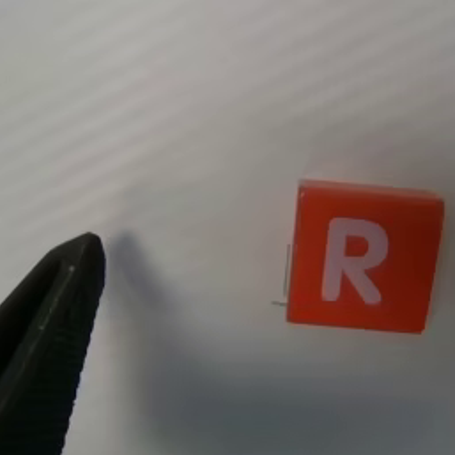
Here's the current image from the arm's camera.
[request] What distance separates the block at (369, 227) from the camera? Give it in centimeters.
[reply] Roughly 11.4cm from the viewpoint.
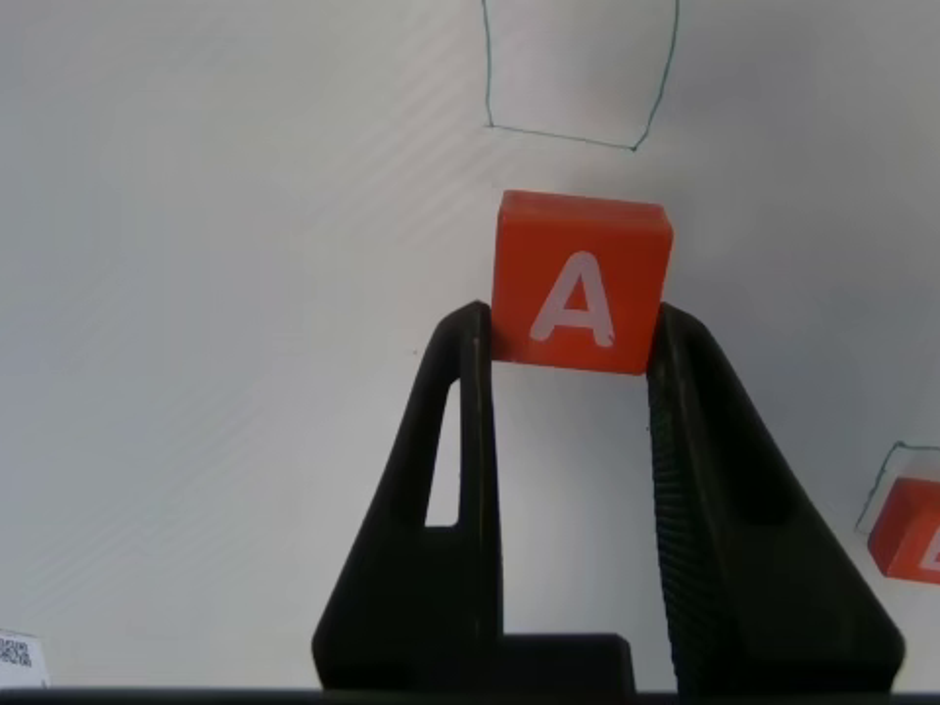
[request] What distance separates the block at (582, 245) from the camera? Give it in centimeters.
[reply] Roughly 11.0cm from the viewpoint.
